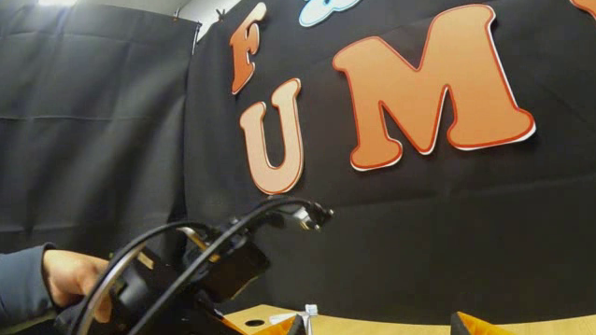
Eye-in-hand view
camera-to-point at (543, 92) distance = 0.320 metres
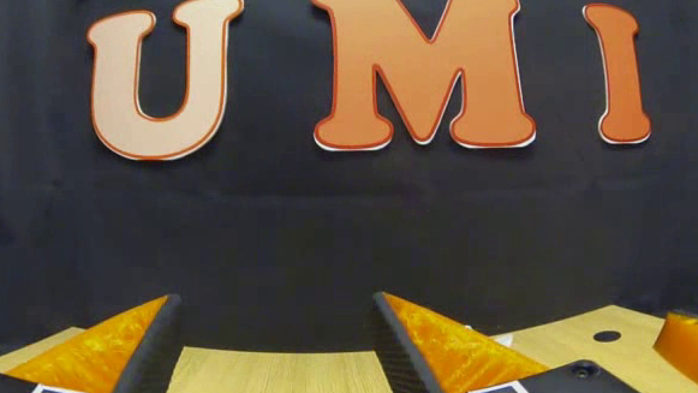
camera-to-point at (436, 214) distance = 0.629 metres
